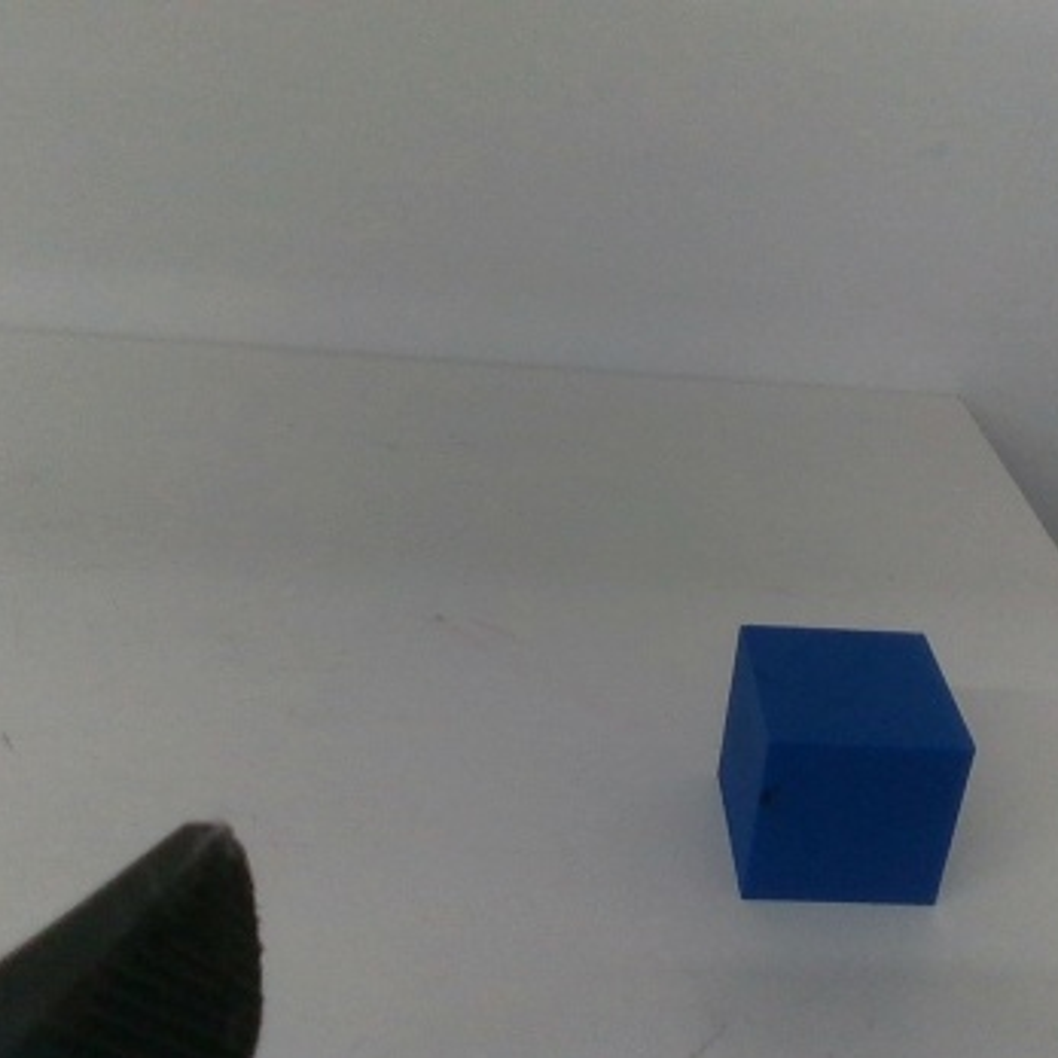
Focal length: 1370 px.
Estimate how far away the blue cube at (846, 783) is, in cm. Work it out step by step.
Physical span ≈ 6.8 cm
Edges: (843, 900), (851, 631)
Apparent span = √((851 − 843)² + (900 − 631)²) = 269 px
Distance from the camera = focal length × physical span / apparent span = 1370 × 6.8 / 269 = 34.6 cm
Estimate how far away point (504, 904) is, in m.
0.334
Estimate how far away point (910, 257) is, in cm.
61.8
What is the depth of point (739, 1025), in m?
0.307
